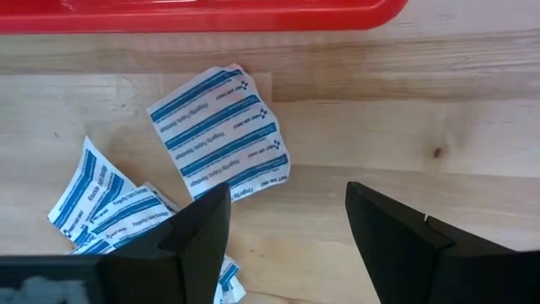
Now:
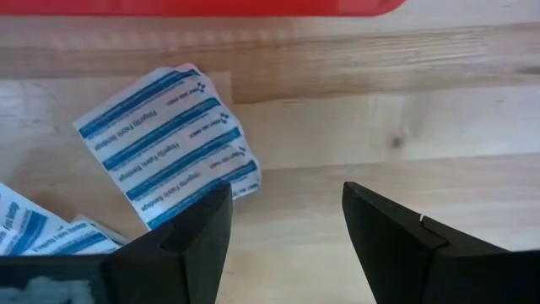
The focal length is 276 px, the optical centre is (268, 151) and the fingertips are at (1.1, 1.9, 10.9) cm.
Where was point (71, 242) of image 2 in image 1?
[137, 202]
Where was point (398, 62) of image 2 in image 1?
[443, 68]
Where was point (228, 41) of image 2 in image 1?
[271, 46]
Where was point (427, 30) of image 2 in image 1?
[480, 34]
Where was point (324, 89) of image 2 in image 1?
[359, 93]
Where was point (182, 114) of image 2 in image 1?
[228, 107]
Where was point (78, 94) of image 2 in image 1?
[152, 86]
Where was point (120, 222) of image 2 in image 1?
[173, 192]
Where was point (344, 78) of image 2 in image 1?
[380, 83]
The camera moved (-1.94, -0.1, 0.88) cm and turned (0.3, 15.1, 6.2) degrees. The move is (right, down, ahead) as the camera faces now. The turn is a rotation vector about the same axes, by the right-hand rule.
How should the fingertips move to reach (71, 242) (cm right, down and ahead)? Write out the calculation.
Match in image 1: (137, 202)
Lens distortion: small
Corrected for the turn = (137, 202) rotated by (-0.3, -15.1, -6.2) degrees = (41, 234)
Disparity in x = 41 − 71 = -30 px
Pixels from centre = 41 − 268 = -227 px
Depth = (focal length × move right − pixels from centre × move ahead) / disparity = (276 × (-1.94) − (-227) × 0.88) / (-30) = (-535.44 − (-199.76)) / (-30) = -335.68 / (-30) = 11.2 cm
Right of the camera = (x − centre x) × depth / focal length = (71 − 268) × 11.2 / 276 = -8.0 cm
Down from the camera = (y − centre y) × depth / focal length = (242 − 151) × 11.2 / 276 = 3.7 cm
From the fingertips = (right, down, depth) − fingertips = (-8.0, 3.7, 11.2) − (1.1, 1.9, 10.9) = (-9.1, 1.8, 0.3) cm
Is that point where the fingertips would close? no
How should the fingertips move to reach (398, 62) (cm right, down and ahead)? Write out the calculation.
Match in image 1: (443, 68)
Lens distortion: small
Corrected for the turn = (443, 68) rotated by (-0.3, -15.1, -6.2) degrees = (345, 66)
Disparity in x = 345 − 398 = -53 px
Pixels from centre = 345 − 268 = 77 px
Depth = (focal length × move right − pixels from centre × move ahead) / disparity = (276 × (-1.94) − 77 × 0.88) / (-53) = (-535.44 − 67.76) / (-53) = -603.2 / (-53) = 11.4 cm
Right of the camera = (x − centre x) × depth / focal length = (398 − 268) × 11.4 / 276 = 5.4 cm
Down from the camera = (y − centre y) × depth / focal length = (62 − 151) × 11.4 / 276 = -3.7 cm
From the fingertips = (right, down, depth) − fingertips = (5.4, -3.7, 11.4) − (1.1, 1.9, 10.9) = (4.3, -5.6, 0.5) cm
Is that point where the fingertips would close? no
